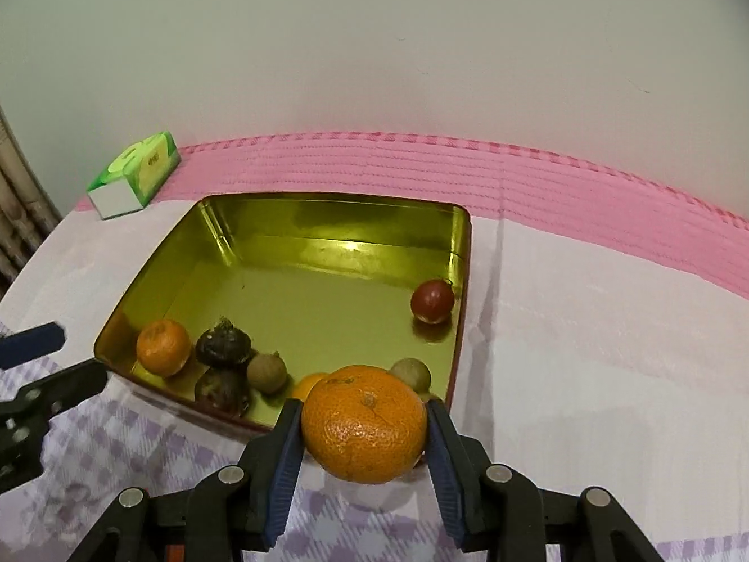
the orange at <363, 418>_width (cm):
4.0
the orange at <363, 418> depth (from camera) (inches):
4.0
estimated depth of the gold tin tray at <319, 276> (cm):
26.5
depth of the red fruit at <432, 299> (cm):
21.2
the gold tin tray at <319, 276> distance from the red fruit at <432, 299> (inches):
3.8
